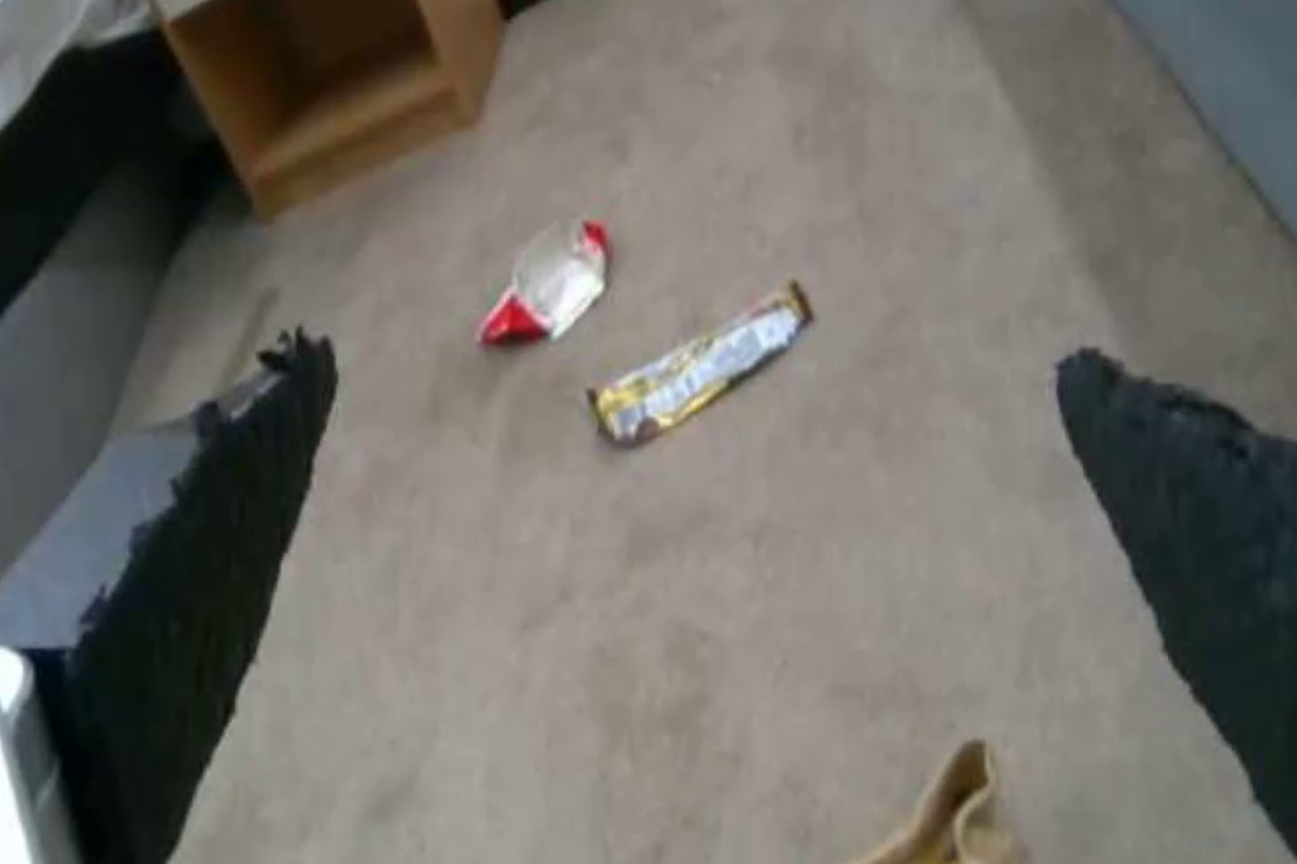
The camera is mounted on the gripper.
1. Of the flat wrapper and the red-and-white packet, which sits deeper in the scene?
The red-and-white packet.
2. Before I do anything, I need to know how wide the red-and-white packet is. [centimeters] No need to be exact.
~8 centimetres.
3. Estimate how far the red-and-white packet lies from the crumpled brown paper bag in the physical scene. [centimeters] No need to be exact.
~60 centimetres.
